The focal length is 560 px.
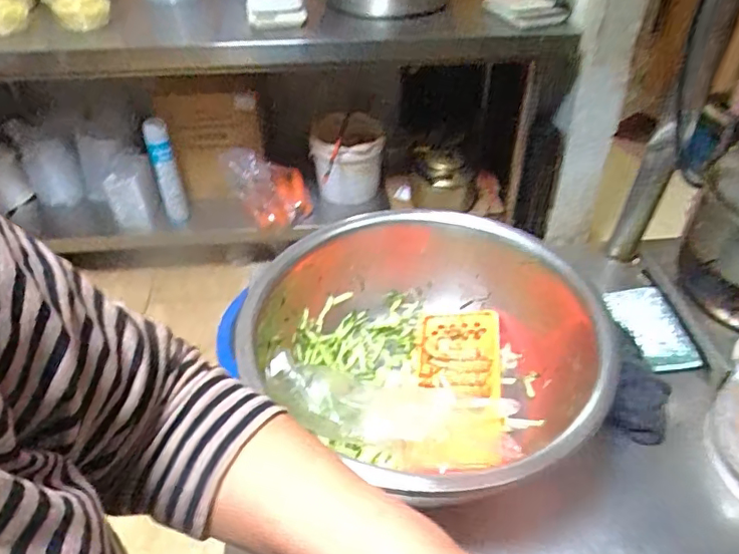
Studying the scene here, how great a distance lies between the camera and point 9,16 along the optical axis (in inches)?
55.45

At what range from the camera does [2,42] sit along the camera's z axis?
155.2cm

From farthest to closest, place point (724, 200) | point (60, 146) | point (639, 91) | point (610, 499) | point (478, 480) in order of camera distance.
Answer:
1. point (639, 91)
2. point (60, 146)
3. point (724, 200)
4. point (610, 499)
5. point (478, 480)

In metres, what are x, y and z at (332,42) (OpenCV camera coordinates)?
(-0.095, -0.606, 1.453)

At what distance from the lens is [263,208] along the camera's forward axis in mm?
1781

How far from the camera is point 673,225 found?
2.564 feet

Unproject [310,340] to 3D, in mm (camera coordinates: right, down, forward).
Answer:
(-64, 70, 618)

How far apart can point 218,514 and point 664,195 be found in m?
0.665

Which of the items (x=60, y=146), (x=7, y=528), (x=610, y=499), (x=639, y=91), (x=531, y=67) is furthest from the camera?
(x=639, y=91)

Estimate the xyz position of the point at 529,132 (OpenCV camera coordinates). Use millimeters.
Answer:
(491, -442, 1724)

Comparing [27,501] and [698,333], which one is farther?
[698,333]

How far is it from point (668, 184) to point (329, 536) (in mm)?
622

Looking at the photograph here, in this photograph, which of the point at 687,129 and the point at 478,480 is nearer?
the point at 478,480

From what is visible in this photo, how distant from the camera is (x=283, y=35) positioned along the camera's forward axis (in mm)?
1430

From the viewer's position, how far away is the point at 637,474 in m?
0.544

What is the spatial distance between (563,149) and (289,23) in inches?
35.20

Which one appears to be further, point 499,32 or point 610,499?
point 499,32

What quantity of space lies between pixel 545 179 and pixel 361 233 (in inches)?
53.95

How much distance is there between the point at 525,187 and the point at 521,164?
3.74 inches

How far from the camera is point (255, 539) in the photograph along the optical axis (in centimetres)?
29.2

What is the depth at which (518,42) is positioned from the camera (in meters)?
1.547

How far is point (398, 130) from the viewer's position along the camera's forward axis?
190.7 centimetres
